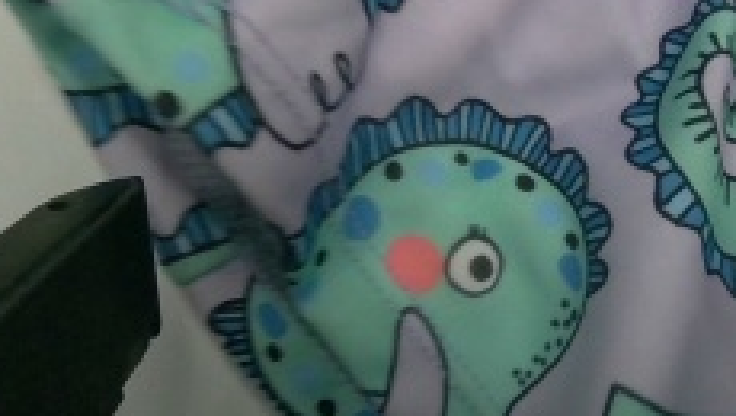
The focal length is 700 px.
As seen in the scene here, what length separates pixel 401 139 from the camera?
0.333ft

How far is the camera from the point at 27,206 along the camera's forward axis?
0.131m

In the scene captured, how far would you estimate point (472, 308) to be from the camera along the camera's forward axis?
0.103 meters

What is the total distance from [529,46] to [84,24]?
6.2 centimetres

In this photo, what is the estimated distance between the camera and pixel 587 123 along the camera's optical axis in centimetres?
10.2

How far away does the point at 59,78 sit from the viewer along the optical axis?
9.8 centimetres

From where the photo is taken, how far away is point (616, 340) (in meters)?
0.087

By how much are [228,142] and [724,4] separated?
0.252ft

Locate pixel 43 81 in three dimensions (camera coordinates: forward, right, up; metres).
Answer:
(0.135, -0.061, 0.024)

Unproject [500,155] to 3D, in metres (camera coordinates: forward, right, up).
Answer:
(0.104, 0.020, 0.008)

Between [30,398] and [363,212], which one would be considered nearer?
[30,398]

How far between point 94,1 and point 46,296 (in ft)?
0.103

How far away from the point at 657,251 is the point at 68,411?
0.071 meters

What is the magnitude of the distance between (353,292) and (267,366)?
0.055 feet

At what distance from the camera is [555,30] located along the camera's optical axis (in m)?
0.104

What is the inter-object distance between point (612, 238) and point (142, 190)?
0.214 feet

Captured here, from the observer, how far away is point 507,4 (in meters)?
0.102

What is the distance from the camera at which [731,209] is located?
0.094 m

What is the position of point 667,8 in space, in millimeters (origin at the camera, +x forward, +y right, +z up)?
(103, 47, 31)

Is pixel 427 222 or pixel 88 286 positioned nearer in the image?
pixel 88 286
